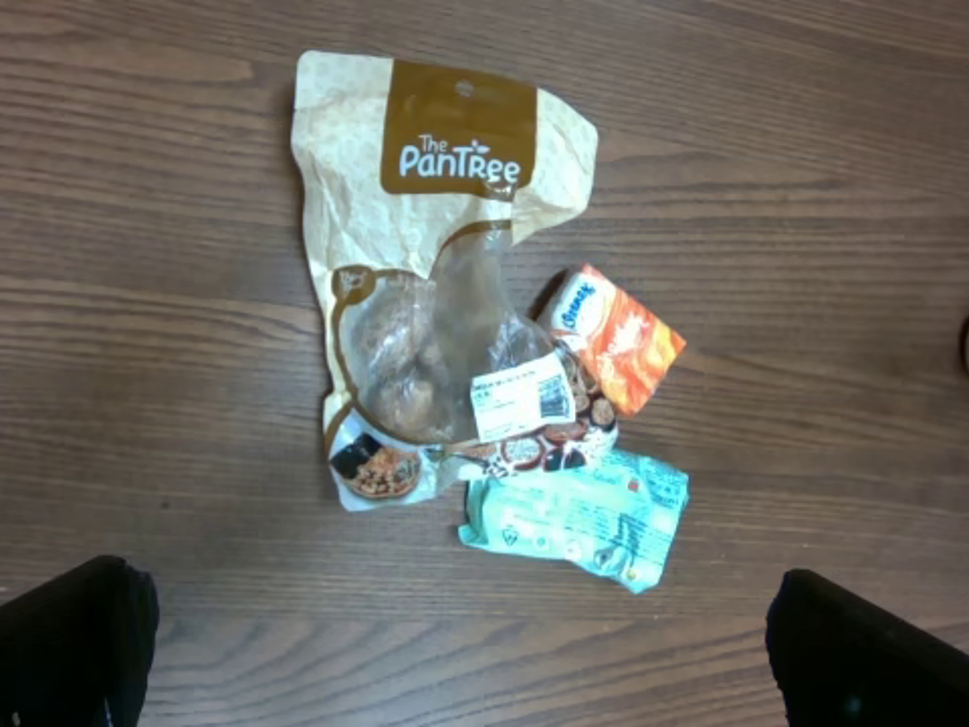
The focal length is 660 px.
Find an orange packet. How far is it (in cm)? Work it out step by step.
Position in the image: (624, 344)
Edge pixels: (553, 295), (658, 381)
Size in the image = √((658 − 553)² + (381 − 295)²) = 136 px
Actual size ≈ 7.6 cm
Distance = focal length × actual size ÷ size in the image = 660 × 7.6 ÷ 136 = 36.9 cm
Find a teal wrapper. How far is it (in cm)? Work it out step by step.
Position in the image: (588, 515)
Edge pixels: (483, 479), (673, 533)
Size in the image = √((673 − 483)² + (533 − 479)²) = 198 px
Actual size ≈ 10.5 cm
Distance = focal length × actual size ÷ size in the image = 660 × 10.5 ÷ 198 = 35.0 cm
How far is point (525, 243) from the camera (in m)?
0.367
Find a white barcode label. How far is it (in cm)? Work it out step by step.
Position in the image: (521, 396)
Edge pixels: (474, 410), (568, 386)
Size in the image = √((568 − 474)² + (410 − 386)²) = 97 px
Actual size ≈ 4.6 cm
Distance = focal length × actual size ÷ size in the image = 660 × 4.6 ÷ 97 = 31.3 cm
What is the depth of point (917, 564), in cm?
43.3
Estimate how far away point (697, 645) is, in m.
0.392
